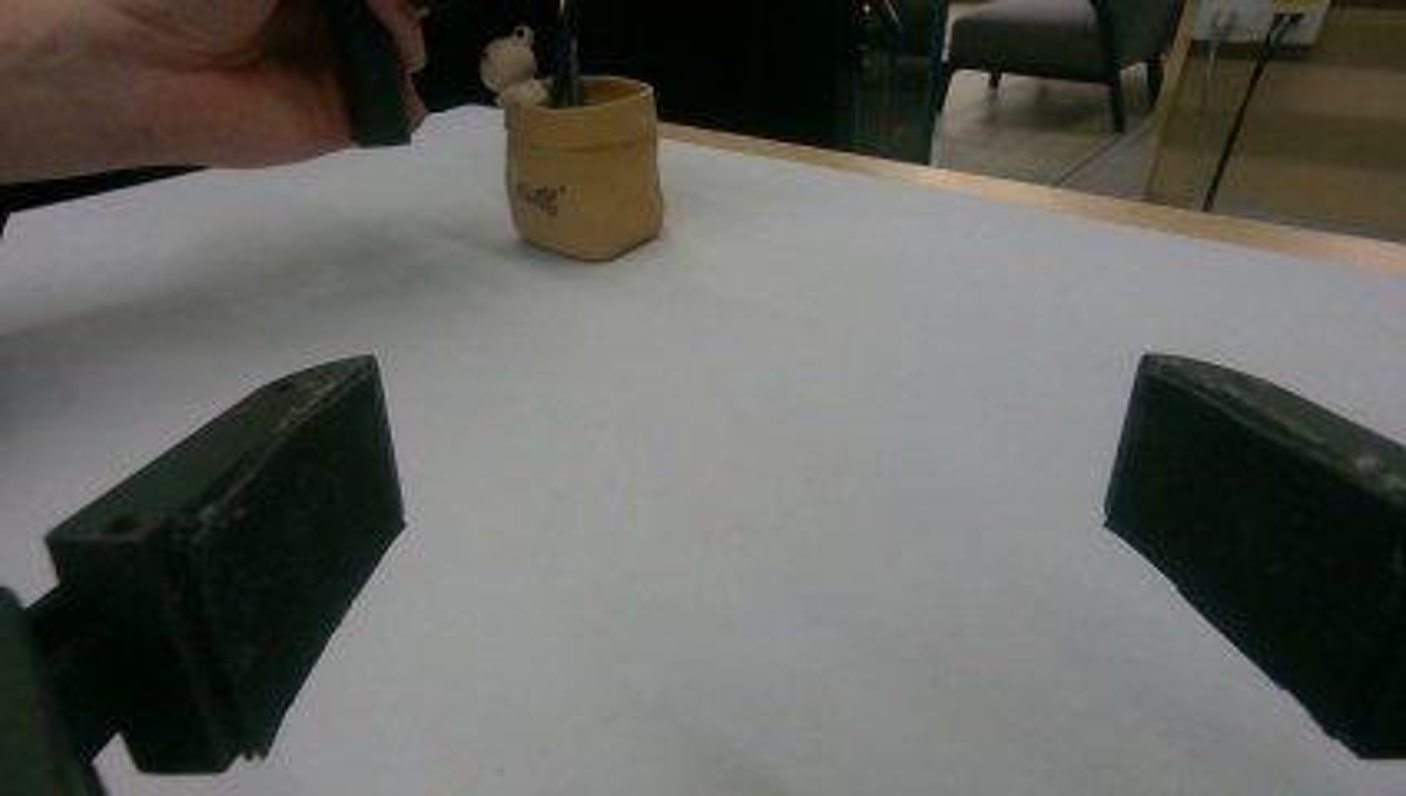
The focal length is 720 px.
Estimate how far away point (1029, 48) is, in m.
2.997
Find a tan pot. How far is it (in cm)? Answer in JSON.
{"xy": [581, 150], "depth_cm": 34.1}
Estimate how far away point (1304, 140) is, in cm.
121.4
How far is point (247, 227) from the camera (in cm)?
44.8
